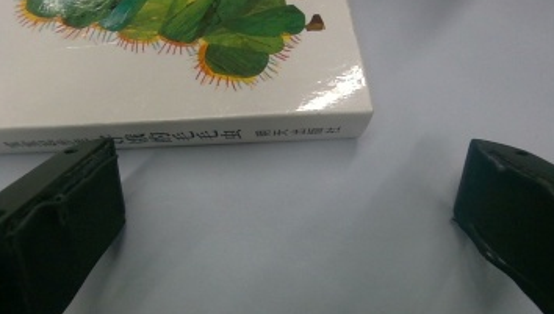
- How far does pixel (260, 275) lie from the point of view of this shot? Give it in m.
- About 0.090 meters.
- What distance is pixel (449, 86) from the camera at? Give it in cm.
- About 11.5 centimeters.
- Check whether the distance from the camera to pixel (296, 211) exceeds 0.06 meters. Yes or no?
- Yes.
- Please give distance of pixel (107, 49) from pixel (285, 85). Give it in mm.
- About 53 millimeters.
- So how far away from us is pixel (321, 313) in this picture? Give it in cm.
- About 8.7 centimeters.
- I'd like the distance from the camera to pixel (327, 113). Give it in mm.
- About 92 millimeters.
